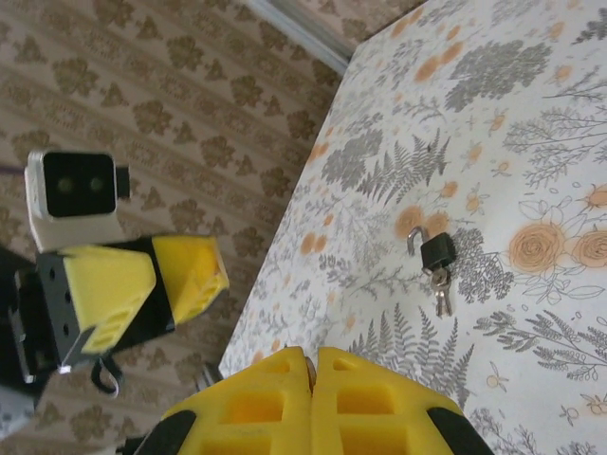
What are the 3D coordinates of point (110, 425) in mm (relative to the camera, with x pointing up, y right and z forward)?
(-373, -369, 690)

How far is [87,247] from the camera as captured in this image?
0.189 meters

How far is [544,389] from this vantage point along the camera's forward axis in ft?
0.768

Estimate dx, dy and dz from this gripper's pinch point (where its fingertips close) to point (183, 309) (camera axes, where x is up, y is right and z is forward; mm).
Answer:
(-13, -74, 125)

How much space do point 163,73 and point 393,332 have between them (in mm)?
626

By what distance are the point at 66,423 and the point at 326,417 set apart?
0.802 metres

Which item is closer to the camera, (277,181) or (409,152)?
(409,152)

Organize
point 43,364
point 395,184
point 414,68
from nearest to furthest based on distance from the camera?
point 43,364 < point 395,184 < point 414,68

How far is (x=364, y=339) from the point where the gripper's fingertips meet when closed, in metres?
0.318

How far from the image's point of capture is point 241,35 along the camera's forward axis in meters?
0.752

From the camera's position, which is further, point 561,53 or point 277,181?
point 277,181

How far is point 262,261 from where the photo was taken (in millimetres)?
804

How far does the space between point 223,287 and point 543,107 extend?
31.2 cm

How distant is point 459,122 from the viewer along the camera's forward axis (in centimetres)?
40.7

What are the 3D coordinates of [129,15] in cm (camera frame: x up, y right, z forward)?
(38.4, -32.1, 66.5)

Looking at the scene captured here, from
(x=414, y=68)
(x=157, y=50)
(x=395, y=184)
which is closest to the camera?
(x=395, y=184)

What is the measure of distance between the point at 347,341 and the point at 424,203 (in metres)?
0.175

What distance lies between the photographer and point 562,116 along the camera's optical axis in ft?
0.995

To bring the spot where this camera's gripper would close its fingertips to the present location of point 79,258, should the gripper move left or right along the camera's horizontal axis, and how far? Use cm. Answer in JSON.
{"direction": "left", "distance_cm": 10.5}

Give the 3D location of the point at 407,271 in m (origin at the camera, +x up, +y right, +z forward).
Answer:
(-0.046, 0.104, 0.381)

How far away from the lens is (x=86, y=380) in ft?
2.198

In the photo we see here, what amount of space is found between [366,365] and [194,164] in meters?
0.709

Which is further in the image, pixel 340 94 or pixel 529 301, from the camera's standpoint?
pixel 340 94

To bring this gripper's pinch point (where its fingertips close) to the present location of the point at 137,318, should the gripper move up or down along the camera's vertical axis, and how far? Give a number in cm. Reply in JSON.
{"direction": "down", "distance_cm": 2.0}

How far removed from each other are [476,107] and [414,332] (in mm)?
245

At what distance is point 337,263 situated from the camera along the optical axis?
50.0cm

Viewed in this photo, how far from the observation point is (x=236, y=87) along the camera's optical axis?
29.76 inches
